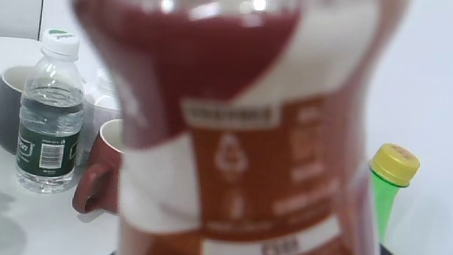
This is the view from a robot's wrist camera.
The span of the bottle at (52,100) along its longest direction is 204 mm.
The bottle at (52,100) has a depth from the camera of 466 mm.
